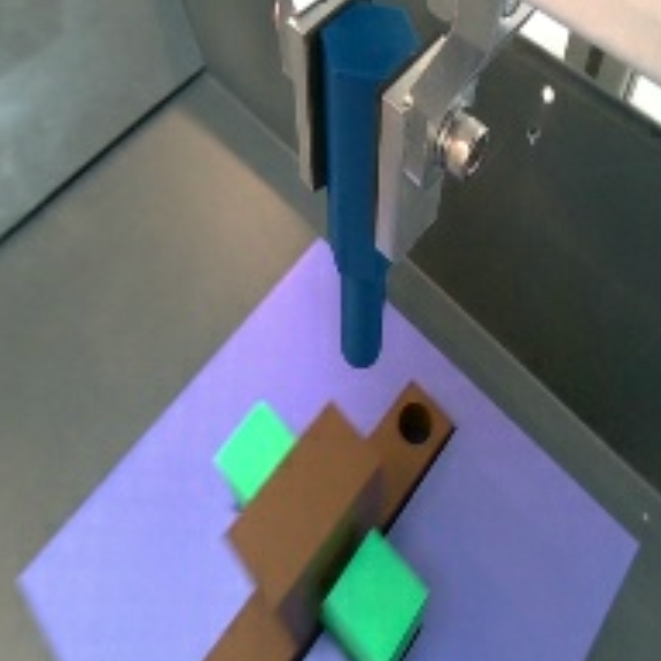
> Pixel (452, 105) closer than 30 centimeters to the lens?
yes
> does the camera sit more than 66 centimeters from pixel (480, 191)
no
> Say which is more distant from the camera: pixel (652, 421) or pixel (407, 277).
pixel (407, 277)
